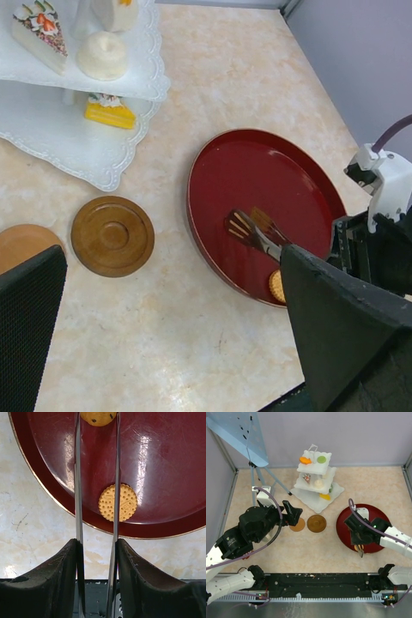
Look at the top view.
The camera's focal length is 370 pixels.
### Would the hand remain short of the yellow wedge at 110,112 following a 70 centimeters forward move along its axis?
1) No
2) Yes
1

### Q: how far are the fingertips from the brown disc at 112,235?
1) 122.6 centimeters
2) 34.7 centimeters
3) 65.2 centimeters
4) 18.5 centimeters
2

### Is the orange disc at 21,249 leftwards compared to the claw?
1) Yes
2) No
1

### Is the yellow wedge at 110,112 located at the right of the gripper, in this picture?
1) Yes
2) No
2

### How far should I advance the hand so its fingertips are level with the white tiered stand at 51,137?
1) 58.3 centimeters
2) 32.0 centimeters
2

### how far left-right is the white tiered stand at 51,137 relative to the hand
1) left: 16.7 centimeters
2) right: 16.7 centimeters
1

